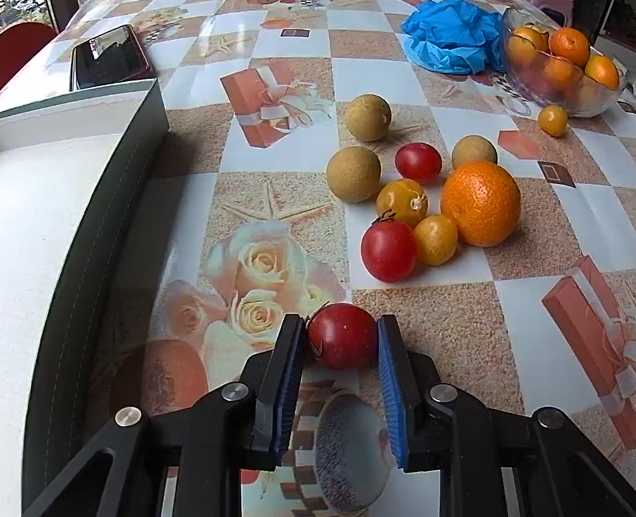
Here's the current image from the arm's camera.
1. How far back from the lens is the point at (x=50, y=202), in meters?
0.162 m.
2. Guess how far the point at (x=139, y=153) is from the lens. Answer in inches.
6.4 in.
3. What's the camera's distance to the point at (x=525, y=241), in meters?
0.154 m.
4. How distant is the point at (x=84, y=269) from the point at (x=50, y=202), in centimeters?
8.6 cm.
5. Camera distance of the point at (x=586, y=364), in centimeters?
11.9 cm.
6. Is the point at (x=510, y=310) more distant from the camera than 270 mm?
No.
